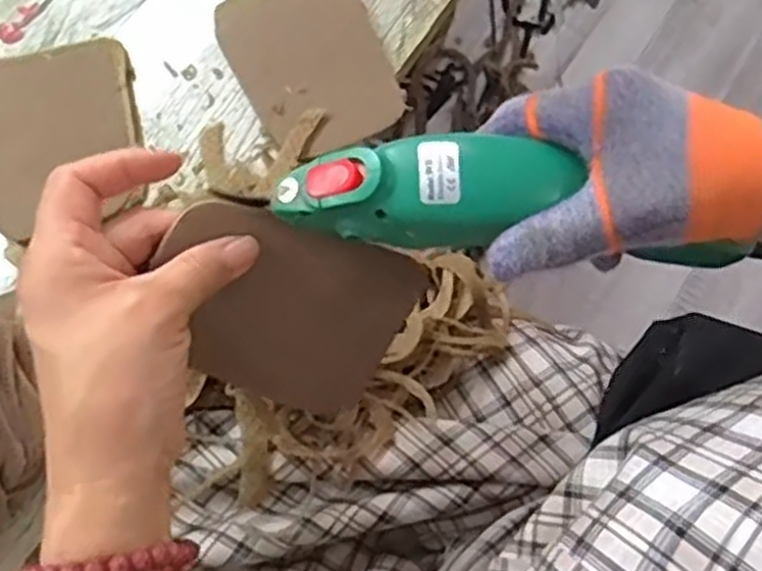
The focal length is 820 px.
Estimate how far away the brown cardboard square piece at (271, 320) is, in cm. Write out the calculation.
Edges: (147, 264), (389, 343)
Physical span ~ 11.3 cm
Span in pixels = sqrt((389 - 147)**2 + (343 - 264)**2) = 255 px
Distance from the camera = focal length * physical span / span in pixels = 820 * 11.3 / 255 = 36.3 cm
